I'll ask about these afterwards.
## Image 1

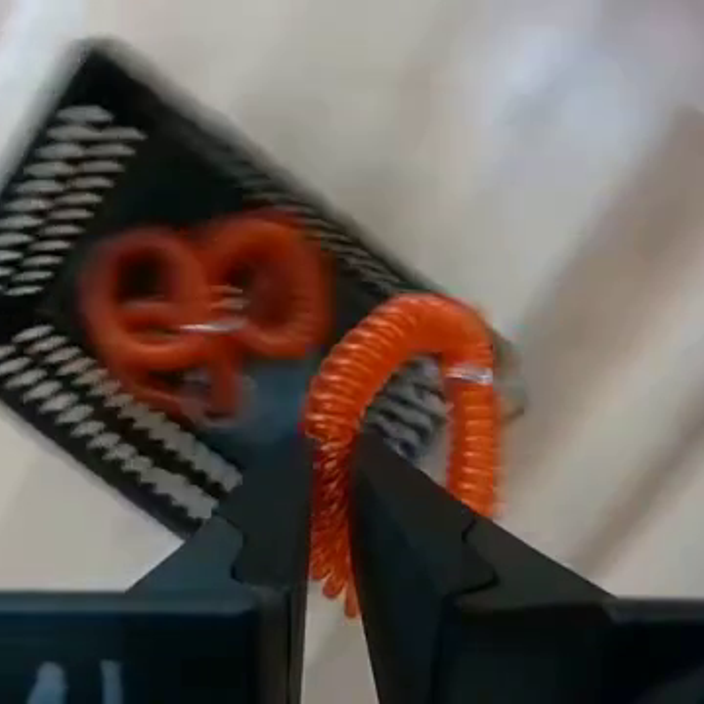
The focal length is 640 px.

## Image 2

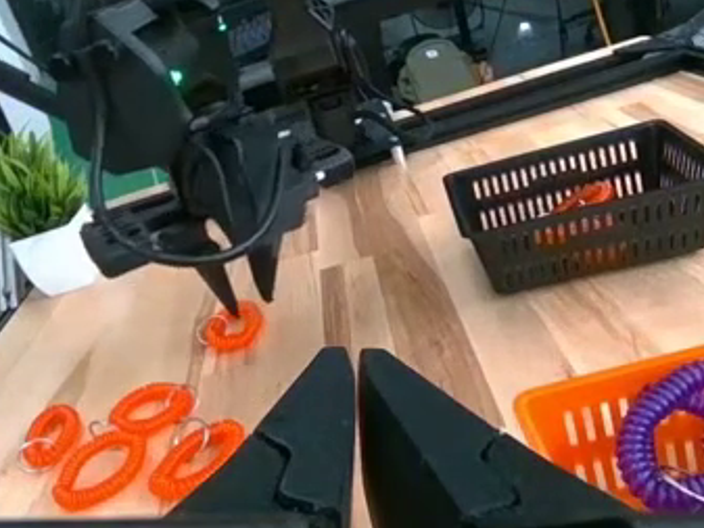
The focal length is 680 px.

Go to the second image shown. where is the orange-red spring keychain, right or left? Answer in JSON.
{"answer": "left"}
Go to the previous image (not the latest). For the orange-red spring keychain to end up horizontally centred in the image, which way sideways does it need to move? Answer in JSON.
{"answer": "right"}
